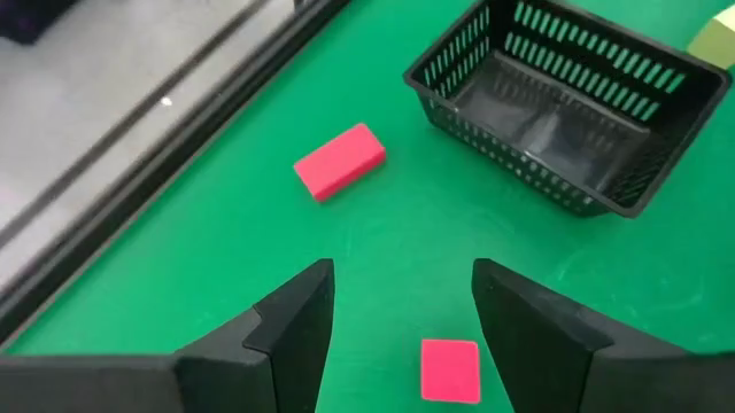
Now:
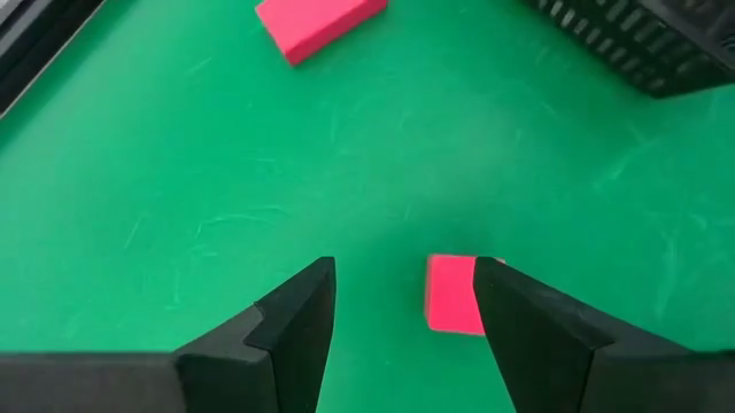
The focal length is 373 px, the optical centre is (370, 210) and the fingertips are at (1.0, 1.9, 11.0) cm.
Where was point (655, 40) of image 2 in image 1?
[563, 184]
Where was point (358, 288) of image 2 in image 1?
[367, 372]
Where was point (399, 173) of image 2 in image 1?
[397, 278]
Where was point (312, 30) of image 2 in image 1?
[334, 177]
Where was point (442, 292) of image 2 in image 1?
[434, 370]
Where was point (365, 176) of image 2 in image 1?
[372, 281]
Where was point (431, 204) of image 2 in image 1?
[423, 302]
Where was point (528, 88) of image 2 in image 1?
[491, 212]
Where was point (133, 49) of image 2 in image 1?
[204, 195]
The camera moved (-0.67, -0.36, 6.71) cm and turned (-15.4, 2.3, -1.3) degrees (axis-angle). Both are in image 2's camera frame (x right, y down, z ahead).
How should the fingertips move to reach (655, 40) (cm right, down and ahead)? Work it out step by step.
In image 1: (563, 184)
Lens distortion: small
Corrected for the turn = (563, 184) rotated by (15.4, -2.3, 1.3) degrees = (556, 85)
Parallax in x = 556 − 655 = -99 px
Pixels from centre = 556 − 370 = 186 px
Depth = (focal length × move right − pixels from centre × move ahead) ÷ parallax = (373 × (-0.67) − 186 × 6.71) ÷ (-99) = (-249.91 − 1248.06) ÷ (-99) = -1497.97 ÷ (-99) = 15.1 cm
Right of the camera ≈ 11.7 cm
Down from the camera ≈ -7.0 cm
Offset = (right, down, depth) − fingertips = (11.7, -7.0, 15.1) − (1.0, 1.9, 11.0) = (10.7, -8.9, 4.1) cm
Between the fingers? no
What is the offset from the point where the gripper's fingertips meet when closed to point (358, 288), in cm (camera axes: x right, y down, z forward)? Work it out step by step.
In image 1: (367, 372)
Lens distortion: small
Corrected for the turn = (367, 372) rotated by (15.4, -2.3, 1.3) degrees = (350, 263)
Parallax in y = 263 − 288 = -25 px
Pixels from centre = 263 − 210 = 53 px
Depth = (focal length × move down − pixels from centre × move ahead) ÷ parallax = (373 × (-0.36) − 53 × 6.71) ÷ (-25) = (-134.28 − 355.63) ÷ (-25) = -489.91 ÷ (-25) = 19.6 cm
Right of the camera = (x − centre x) × depth ÷ focal length = (358 − 370) × 19.6 ÷ 373 = -0.6 cm
Down from the camera = (y − centre y) × depth ÷ focal length = (288 − 210) × 19.6 ÷ 373 = 4.1 cm
Offset = (right, down, depth) − fingertips = (-0.6, 4.1, 19.6) − (1.0, 1.9, 11.0) = (-1.6, 2.2, 8.6) cm
Between the fingers? no
